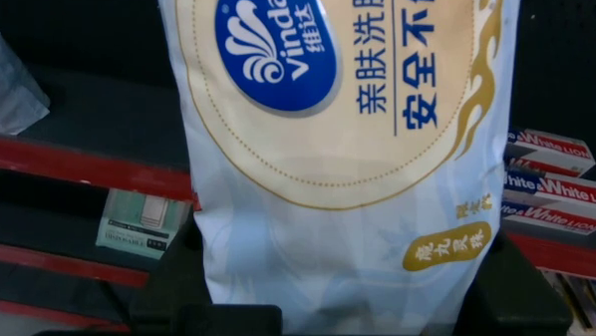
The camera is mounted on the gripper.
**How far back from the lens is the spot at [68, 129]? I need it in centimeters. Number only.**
42.2

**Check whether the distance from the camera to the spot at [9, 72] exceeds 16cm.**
yes

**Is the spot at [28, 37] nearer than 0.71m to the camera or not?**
yes

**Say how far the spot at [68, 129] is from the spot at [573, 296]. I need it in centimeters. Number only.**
103.5

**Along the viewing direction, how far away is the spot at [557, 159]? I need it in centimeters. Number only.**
41.2

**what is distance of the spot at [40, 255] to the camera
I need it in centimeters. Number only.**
74.5

